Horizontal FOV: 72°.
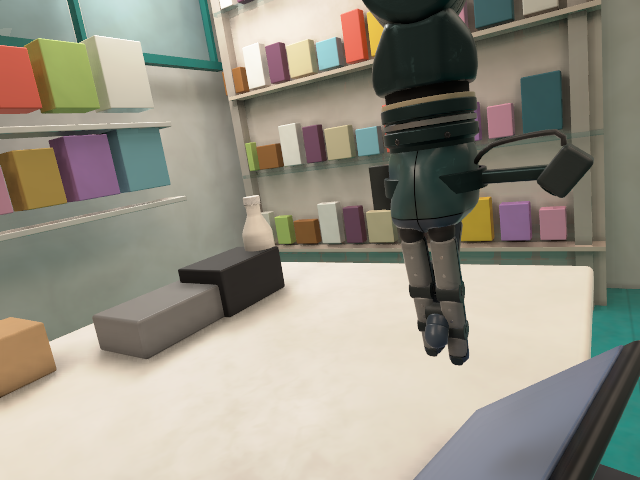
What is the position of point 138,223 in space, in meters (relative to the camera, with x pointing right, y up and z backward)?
(-1.252, 0.114, -3.025)

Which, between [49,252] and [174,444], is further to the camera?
[49,252]

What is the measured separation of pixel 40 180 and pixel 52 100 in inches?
15.64

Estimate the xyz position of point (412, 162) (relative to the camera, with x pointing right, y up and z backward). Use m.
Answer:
(0.056, 0.047, -0.264)

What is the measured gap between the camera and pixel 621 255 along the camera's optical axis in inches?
103.09

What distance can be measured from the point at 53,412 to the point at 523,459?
2.024ft

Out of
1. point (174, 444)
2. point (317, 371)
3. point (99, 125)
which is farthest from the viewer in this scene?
point (99, 125)

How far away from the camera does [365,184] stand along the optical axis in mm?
3059

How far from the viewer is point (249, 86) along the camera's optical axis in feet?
10.783

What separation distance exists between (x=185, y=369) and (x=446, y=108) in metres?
0.581

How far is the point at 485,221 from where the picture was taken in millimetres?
2624

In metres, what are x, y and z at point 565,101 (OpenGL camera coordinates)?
(1.301, 0.734, -2.323)

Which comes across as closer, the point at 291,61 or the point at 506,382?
the point at 506,382

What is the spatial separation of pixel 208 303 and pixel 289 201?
8.626 feet

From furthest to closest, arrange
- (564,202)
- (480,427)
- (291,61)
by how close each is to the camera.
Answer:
1. (291,61)
2. (564,202)
3. (480,427)

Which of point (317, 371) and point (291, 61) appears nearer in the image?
point (317, 371)

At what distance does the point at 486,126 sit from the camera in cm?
255.7

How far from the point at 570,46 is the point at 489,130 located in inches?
21.26

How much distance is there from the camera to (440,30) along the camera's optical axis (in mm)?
242

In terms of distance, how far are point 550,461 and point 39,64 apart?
2543mm

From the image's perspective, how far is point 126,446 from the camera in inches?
19.92

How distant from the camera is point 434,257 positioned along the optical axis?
0.273 m

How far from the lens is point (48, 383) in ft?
2.308
